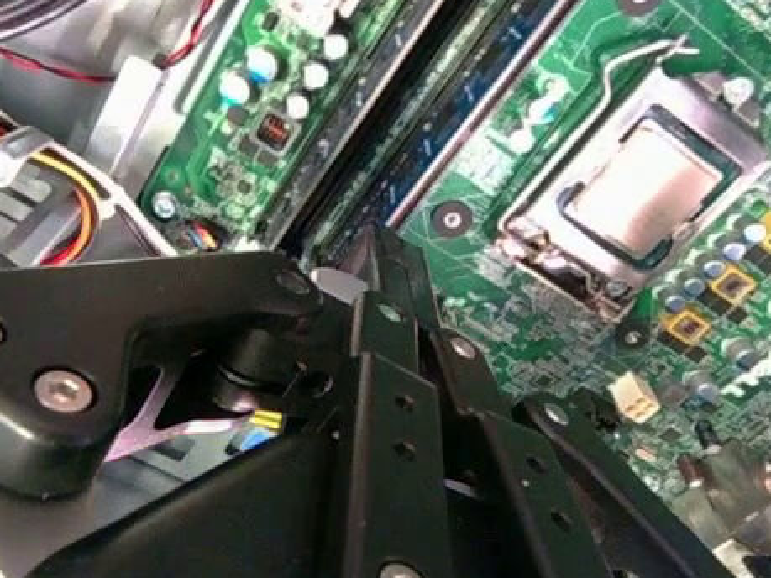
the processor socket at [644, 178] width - 7 cm
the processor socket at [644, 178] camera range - 18 cm
